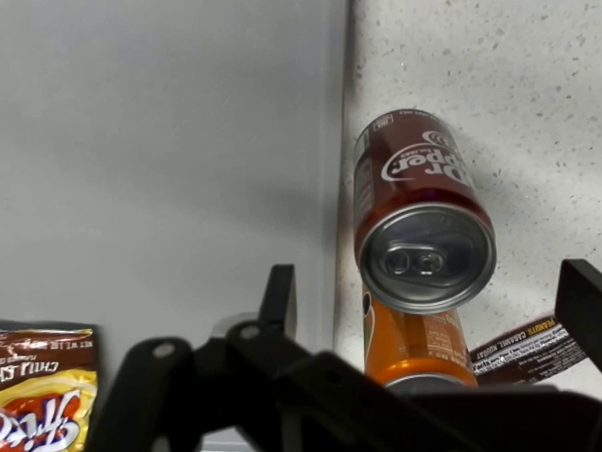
- How much distance separates the camera from point [461, 208]? Answer in cm. No need to be exact.
- 17 centimetres
- Is point [568, 17] less than 9.7 centimetres away from where the picture was taken?
- no
- Distance from camera: which is greater, point [448, 28] or point [90, 315]?
- point [90, 315]
- Say whether point [431, 20] sits closer to the lens than point [527, 301] does.
- yes
- Distance of point [96, 182] from the lens? Answer in cm. No need to be exact.
- 30 centimetres
